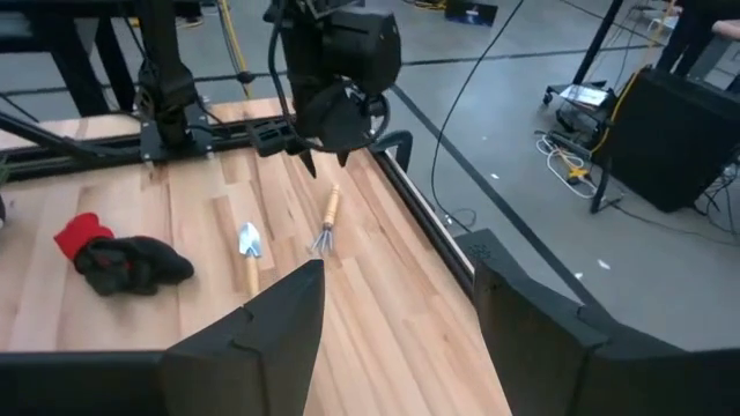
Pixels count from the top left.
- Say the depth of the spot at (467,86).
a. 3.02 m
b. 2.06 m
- a. 3.02 m
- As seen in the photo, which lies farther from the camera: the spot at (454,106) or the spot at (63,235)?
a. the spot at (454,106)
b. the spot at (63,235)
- a. the spot at (454,106)
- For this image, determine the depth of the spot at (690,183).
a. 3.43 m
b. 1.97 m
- b. 1.97 m
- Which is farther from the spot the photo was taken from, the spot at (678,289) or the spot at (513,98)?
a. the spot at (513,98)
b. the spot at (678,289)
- a. the spot at (513,98)
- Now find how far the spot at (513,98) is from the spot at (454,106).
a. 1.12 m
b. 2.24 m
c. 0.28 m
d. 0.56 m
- d. 0.56 m
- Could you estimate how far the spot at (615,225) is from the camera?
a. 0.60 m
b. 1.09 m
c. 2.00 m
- c. 2.00 m
